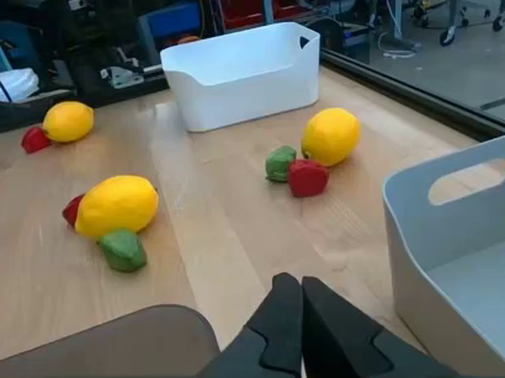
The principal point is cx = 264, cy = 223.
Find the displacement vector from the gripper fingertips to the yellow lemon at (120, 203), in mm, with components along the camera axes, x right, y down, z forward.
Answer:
[-129, -34, 214]
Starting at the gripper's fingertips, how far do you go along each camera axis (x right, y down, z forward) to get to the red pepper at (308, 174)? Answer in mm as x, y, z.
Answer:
[25, -60, 233]
